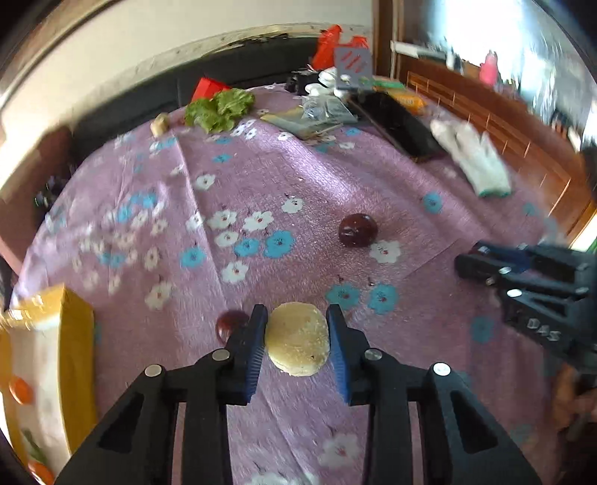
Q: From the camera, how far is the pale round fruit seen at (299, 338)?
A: 0.102 metres
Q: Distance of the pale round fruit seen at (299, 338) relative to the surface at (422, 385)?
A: 0.060 metres
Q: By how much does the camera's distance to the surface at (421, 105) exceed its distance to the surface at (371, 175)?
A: 0.079 metres
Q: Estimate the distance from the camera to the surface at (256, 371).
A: 0.080 metres
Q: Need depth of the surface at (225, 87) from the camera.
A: 0.754 metres
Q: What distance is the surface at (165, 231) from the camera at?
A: 0.195 metres
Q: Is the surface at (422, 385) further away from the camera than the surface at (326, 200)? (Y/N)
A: N
